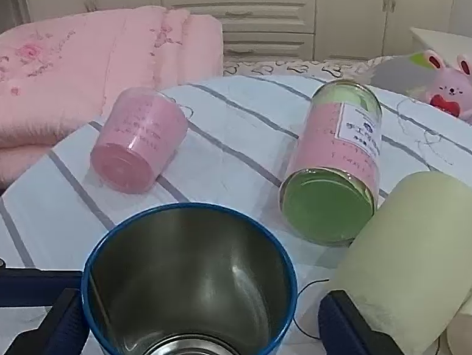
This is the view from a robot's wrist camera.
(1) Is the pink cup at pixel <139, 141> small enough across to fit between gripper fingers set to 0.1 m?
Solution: Yes
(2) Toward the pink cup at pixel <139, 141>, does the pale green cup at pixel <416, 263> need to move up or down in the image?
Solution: Up
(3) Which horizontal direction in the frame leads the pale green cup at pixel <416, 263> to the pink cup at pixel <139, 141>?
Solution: Left
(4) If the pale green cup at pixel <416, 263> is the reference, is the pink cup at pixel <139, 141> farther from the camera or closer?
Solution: Farther
